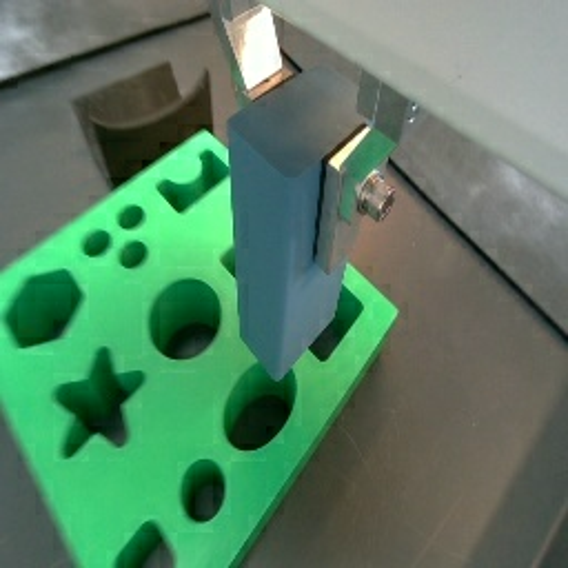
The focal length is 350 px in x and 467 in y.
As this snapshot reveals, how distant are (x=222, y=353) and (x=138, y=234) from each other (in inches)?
4.32

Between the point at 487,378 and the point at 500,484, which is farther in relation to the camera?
the point at 487,378

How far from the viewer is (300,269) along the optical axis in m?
0.142

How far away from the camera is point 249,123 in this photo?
0.389ft

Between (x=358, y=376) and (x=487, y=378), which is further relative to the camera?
(x=487, y=378)

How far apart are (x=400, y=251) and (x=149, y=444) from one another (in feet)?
0.889

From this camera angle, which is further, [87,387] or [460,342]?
[460,342]

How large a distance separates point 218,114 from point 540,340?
1.311ft

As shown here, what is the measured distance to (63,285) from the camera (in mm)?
276

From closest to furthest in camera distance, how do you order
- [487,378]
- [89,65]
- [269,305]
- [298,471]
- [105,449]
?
[269,305] < [105,449] < [298,471] < [487,378] < [89,65]

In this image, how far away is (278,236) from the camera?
0.130 meters

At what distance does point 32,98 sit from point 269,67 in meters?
0.453

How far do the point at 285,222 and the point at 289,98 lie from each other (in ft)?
0.112

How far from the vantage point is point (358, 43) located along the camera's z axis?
3.10 inches

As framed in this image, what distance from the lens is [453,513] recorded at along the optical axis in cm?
24.9

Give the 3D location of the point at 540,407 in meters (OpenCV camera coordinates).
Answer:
(0.221, 0.076, 0.289)

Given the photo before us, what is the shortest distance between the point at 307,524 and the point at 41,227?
1.067 ft

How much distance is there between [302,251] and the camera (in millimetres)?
138

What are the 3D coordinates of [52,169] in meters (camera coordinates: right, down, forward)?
(-0.250, -0.097, 0.382)

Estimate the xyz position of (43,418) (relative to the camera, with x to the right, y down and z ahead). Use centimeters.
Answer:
(-14.6, 6.2, 21.4)

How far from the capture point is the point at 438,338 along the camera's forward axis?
314 mm

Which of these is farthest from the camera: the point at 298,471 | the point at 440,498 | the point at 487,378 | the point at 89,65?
the point at 89,65

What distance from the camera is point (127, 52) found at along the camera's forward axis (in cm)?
49.9
